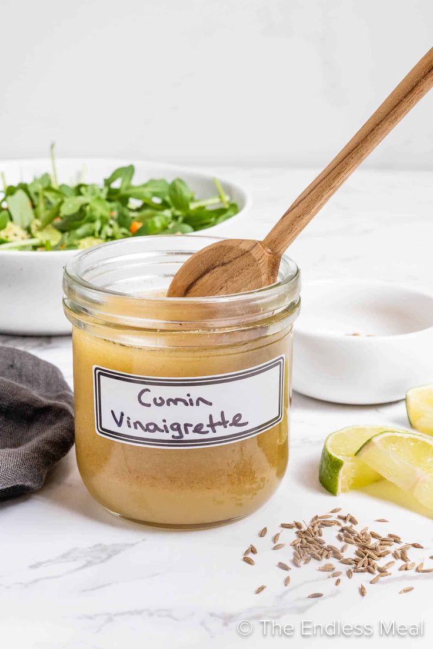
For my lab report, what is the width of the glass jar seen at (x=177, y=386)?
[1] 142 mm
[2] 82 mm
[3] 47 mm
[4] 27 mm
2
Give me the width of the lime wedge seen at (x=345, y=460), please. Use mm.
27 mm
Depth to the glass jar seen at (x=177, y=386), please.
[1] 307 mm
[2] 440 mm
2
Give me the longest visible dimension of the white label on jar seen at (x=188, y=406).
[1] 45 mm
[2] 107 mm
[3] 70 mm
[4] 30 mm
3
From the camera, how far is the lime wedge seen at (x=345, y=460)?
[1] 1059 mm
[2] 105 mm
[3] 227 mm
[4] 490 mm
4
